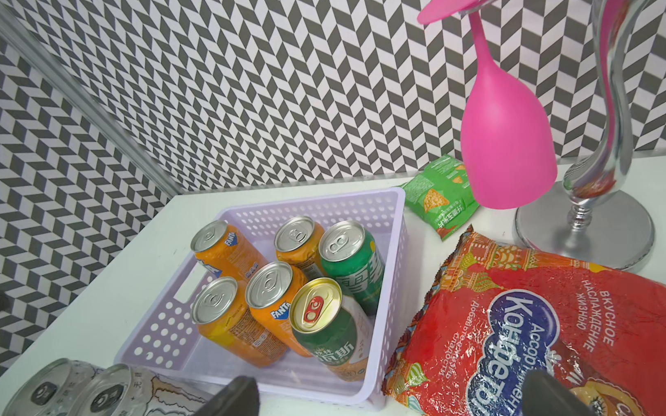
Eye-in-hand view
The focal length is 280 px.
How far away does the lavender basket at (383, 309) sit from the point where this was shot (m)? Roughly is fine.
Its depth is about 0.26 meters.
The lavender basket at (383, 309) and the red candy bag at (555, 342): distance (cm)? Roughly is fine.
The distance is about 15 centimeters.
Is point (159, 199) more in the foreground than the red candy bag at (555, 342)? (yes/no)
No.
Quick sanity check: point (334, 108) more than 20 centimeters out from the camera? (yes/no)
Yes.
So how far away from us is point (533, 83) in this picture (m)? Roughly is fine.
0.35 meters, roughly.
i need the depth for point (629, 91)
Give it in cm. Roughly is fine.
About 31 centimeters.
